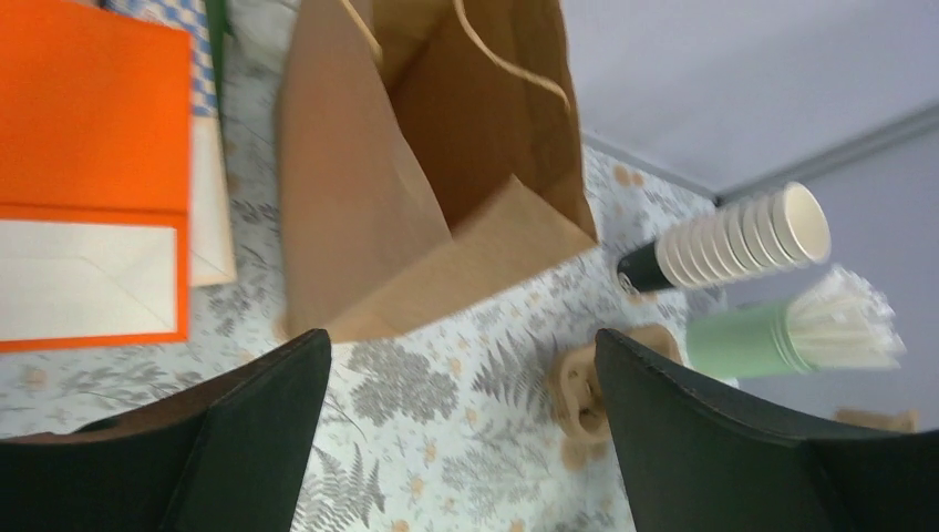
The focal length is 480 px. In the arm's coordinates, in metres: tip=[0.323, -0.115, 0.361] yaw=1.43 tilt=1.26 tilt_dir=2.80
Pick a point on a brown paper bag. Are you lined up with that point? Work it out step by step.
Brown paper bag: pixel (382, 276)
Where the gripper would land if lowered vertically: (269, 399)
Gap right in the picture ≈ 0.014 m
Gap up in the picture ≈ 0.055 m
Picture right, in the arm's axes = (cos(yaw), sin(yaw)) = (cos(1.43), sin(1.43)) = (0.140, 0.990)
Picture up, in the arm's axes = (-sin(yaw), cos(yaw)) = (-0.990, 0.140)
Move = gap right × picture right + gap up × picture up = 0.014 × (0.140, 0.990) + 0.055 × (-0.990, 0.140) = (-0.052, 0.022) m
Target = tip + move = (0.323, -0.115) + (-0.052, 0.022) = (0.271, -0.093) m
Length of the move = √((-0.052)² + 0.022²) = 0.056 m
Lined up (within 0.02 m)? 0.056 ≥ 0.02, so no
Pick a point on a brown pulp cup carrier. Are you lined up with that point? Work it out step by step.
Brown pulp cup carrier: pixel (578, 412)
Where the gripper would land if lowered vertically: (269, 399)
Gap right in the picture ≈ 0.313 m
Gap up in the picture ≈ -0.006 m
Picture right, in the arm's axes = (cos(yaw), sin(yaw)) = (cos(1.43), sin(1.43)) = (0.140, 0.990)
Picture up, in the arm's axes = (-sin(yaw), cos(yaw)) = (-0.990, 0.140)
Move = gap right × picture right + gap up × picture up = 0.313 × (0.140, 0.990) + (-0.006) × (-0.990, 0.140) = (0.050, 0.309) m
Target = tip + move = (0.323, -0.115) + (0.050, 0.309) = (0.373, 0.194) m
Length of the move = √(0.050² + 0.309²) = 0.313 m
Lined up (within 0.02 m)? 0.313 ≥ 0.02, so no
